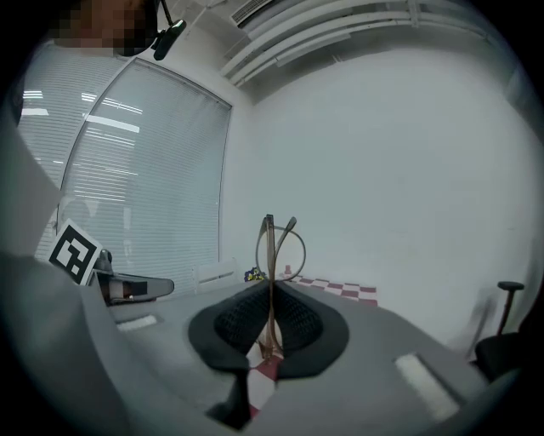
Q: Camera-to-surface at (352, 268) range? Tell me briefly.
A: Around 25.1 in.
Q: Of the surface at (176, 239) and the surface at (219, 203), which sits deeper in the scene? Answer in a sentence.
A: It would be the surface at (219, 203).
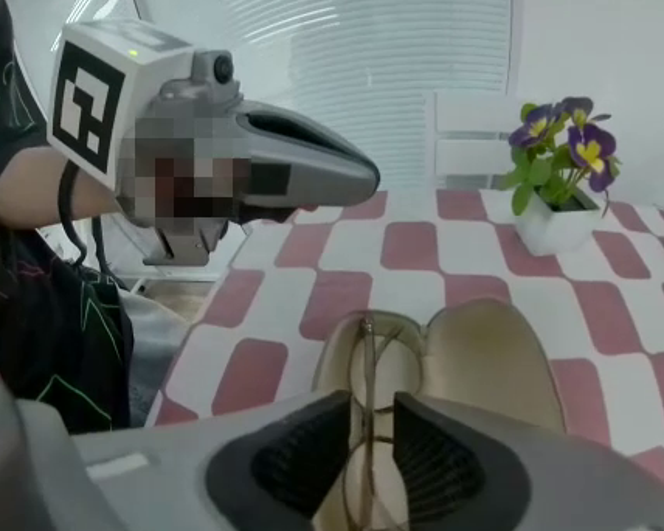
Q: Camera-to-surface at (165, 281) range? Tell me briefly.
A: Around 60.1 in.
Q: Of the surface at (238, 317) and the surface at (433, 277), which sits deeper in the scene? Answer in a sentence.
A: It would be the surface at (238, 317).
